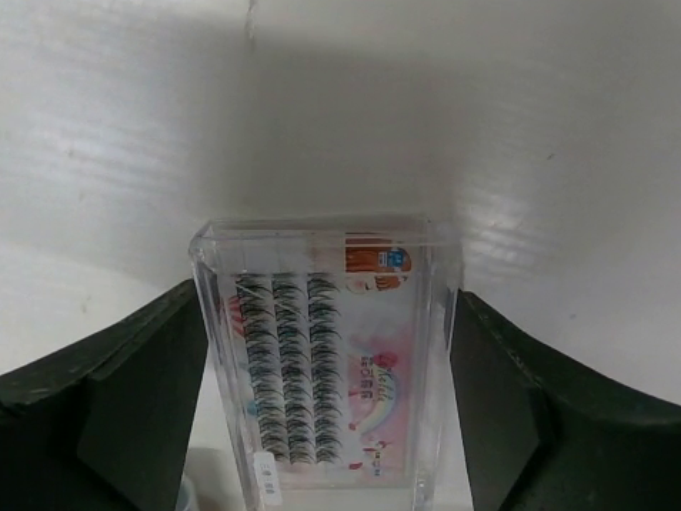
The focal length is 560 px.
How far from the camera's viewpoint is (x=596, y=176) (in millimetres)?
130

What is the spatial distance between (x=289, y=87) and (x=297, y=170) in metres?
0.019

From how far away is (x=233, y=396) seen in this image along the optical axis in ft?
0.510

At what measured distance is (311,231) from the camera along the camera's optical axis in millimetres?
136

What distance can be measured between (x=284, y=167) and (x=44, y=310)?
0.080 meters

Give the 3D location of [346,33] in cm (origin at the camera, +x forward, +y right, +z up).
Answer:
(11.1, 0.1, 4.5)

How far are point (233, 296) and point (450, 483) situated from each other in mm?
116

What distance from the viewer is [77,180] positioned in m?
0.130

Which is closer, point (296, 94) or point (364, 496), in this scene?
point (296, 94)

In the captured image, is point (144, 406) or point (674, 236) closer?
point (144, 406)

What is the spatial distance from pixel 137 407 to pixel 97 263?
57mm

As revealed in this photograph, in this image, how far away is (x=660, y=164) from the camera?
5.05 inches

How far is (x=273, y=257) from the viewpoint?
0.131 meters

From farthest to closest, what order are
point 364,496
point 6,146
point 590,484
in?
point 364,496 → point 6,146 → point 590,484

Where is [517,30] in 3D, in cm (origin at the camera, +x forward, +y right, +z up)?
(11.1, 3.6, 4.5)

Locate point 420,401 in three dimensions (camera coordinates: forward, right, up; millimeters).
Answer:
(160, 23, -41)

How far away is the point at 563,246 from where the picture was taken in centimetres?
14.1

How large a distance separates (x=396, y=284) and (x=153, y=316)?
0.182ft

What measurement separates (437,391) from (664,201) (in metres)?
0.078

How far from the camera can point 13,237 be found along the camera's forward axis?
0.457 feet

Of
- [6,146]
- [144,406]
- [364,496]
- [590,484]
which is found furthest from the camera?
[364,496]

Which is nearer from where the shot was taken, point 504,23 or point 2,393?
point 2,393

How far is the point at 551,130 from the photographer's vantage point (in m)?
0.123
